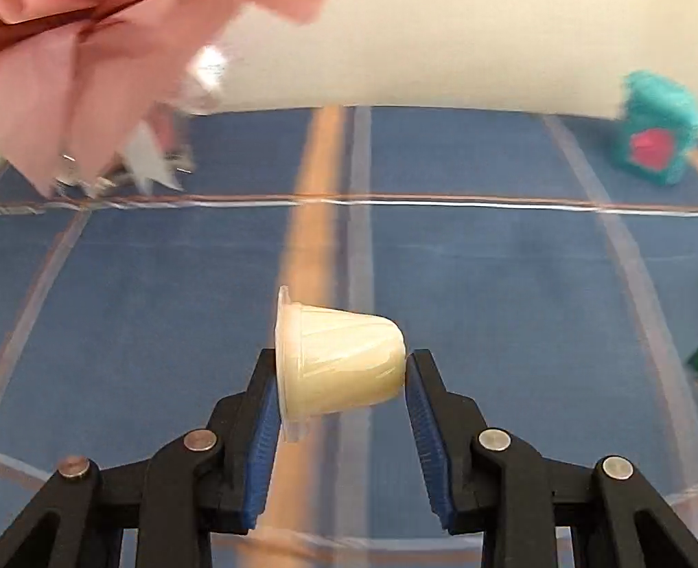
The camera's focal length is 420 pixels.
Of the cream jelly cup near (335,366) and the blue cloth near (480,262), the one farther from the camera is the blue cloth.
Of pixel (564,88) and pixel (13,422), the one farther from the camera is pixel (564,88).
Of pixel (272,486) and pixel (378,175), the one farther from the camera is pixel (378,175).
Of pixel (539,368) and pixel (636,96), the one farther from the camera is pixel (636,96).
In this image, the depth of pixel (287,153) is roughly 33.7 cm.
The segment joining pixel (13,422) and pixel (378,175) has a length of 30.9 cm.
